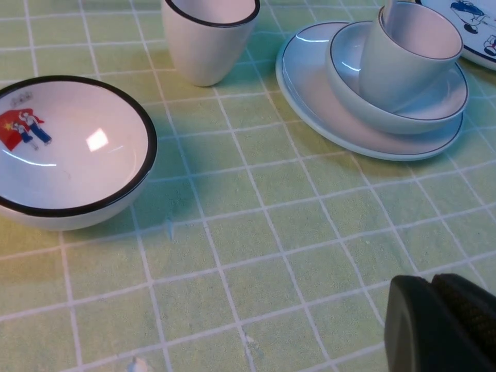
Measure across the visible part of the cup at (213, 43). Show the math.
Physical span ≈ 6.5 cm
Endpoints: (167, 43), (246, 43)
Span in the image = 246 − 167 = 79 px
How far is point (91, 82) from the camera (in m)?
0.327
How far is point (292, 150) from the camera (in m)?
0.400
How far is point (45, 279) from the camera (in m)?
0.295
